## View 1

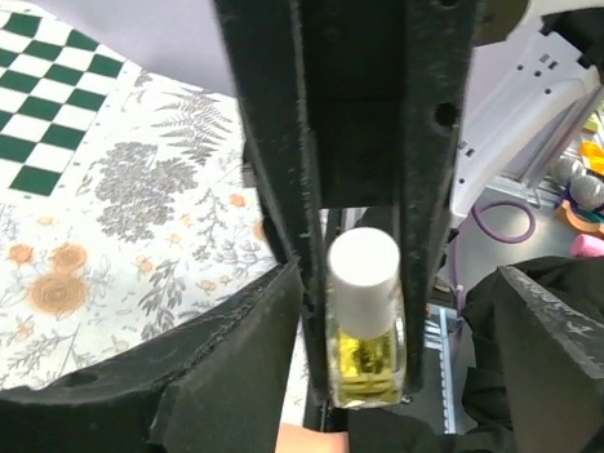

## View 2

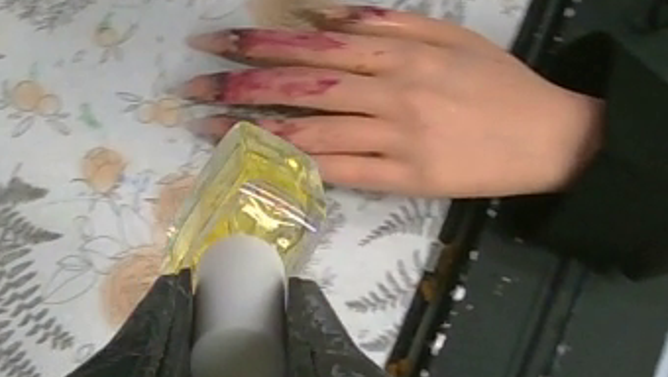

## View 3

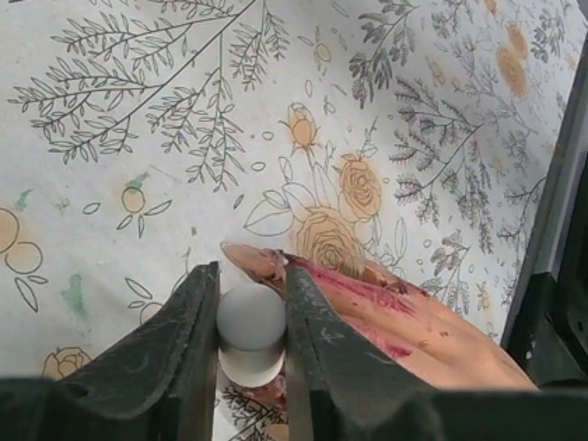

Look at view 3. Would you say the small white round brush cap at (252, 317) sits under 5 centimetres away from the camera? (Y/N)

N.

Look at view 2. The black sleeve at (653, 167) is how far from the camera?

38.0 centimetres.

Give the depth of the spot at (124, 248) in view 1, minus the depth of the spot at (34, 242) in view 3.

43.1 centimetres.

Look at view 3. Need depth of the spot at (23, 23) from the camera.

17.3 centimetres.

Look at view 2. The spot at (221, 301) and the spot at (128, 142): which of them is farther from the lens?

The spot at (128, 142).

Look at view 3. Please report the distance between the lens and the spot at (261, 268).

20.5 centimetres.

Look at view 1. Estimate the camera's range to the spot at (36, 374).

48.7 centimetres.

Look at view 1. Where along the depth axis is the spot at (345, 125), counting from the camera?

18.6 centimetres.

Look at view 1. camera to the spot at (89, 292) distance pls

54.8 centimetres.

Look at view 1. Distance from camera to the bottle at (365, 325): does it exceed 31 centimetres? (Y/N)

N.

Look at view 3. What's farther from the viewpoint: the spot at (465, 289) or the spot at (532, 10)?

The spot at (532, 10).

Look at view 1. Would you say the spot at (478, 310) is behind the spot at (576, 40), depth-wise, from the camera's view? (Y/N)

Y.

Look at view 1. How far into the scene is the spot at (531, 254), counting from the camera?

74.3 centimetres.

